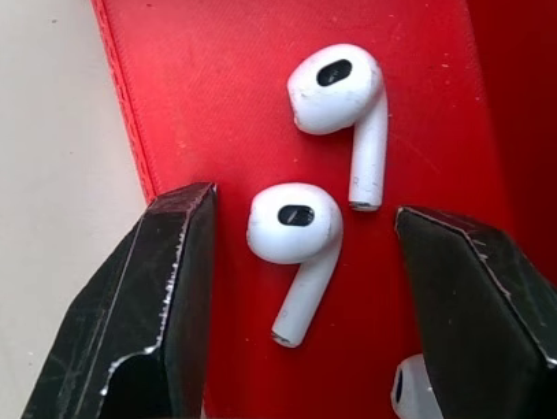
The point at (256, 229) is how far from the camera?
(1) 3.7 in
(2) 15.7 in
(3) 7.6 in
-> (1)
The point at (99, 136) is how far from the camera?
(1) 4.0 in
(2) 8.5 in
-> (1)
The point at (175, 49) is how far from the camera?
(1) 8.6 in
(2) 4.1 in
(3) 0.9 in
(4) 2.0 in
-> (2)
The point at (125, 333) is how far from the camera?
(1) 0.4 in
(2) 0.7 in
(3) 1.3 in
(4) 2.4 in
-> (4)
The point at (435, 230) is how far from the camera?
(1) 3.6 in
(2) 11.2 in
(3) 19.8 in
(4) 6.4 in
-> (1)
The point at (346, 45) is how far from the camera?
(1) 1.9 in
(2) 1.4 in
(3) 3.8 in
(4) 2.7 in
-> (3)
